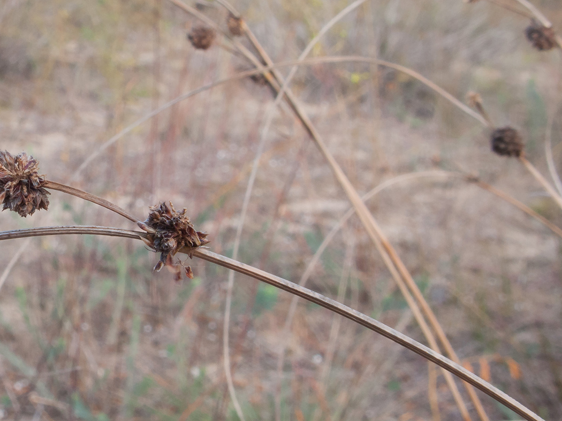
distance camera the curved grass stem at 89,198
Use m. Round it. It's about 0.10 meters away.
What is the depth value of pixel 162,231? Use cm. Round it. The depth is 10 centimeters.
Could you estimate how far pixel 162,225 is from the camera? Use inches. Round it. Roughly 4 inches.
